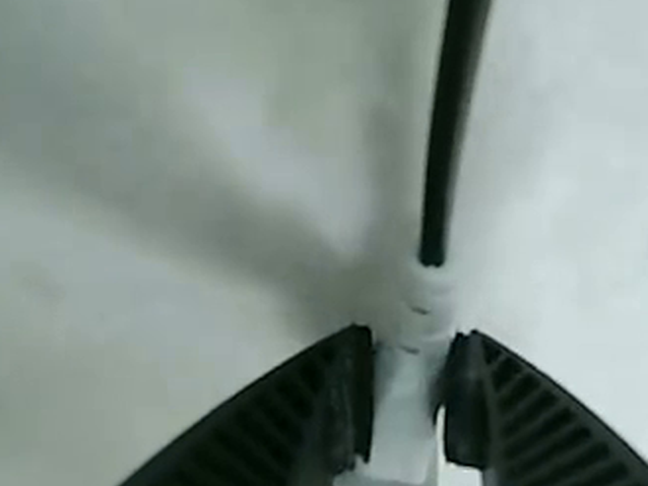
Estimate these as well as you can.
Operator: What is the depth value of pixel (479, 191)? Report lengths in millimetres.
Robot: Around 111 mm
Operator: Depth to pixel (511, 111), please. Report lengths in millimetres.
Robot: Around 101 mm
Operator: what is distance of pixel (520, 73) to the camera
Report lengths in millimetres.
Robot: Around 97 mm
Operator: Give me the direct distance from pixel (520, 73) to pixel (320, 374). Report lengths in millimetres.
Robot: Around 47 mm
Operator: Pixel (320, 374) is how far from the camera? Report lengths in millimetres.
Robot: Around 118 mm
